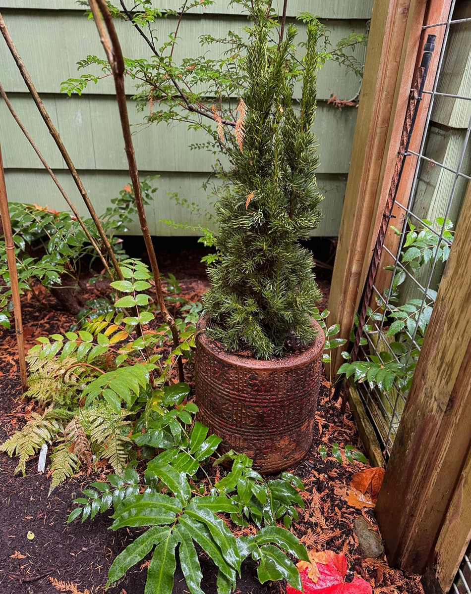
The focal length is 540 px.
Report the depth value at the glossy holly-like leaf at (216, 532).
1.21 m
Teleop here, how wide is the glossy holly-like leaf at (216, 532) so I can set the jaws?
0.04 m
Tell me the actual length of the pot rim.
0.33 m
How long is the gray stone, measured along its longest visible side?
0.12 m
